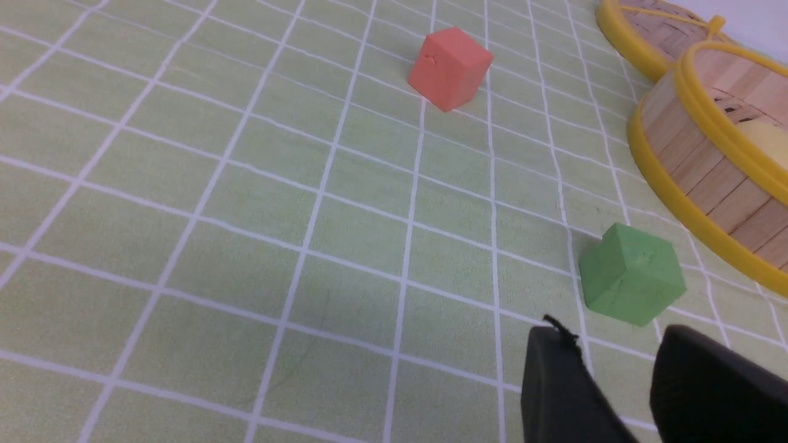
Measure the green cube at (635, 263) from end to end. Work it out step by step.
True span ≈ 4.8 cm
Edges: (616, 319), (647, 232)
Span in pixels = sqrt((647 - 616)^2 + (319 - 232)^2) = 92 px
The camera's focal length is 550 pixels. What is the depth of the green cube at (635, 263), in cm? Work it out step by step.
Distance from the camera = focal length * true span / span in pixels = 550 * 4.8 / 92 = 28.7 cm
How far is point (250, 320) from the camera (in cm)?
21.7
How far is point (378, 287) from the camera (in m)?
0.250
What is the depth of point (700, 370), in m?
0.097
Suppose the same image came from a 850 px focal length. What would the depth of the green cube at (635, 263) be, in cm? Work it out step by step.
Distance from the camera = focal length * true span / span in pixels = 850 * 4.8 / 92 = 44.3 cm
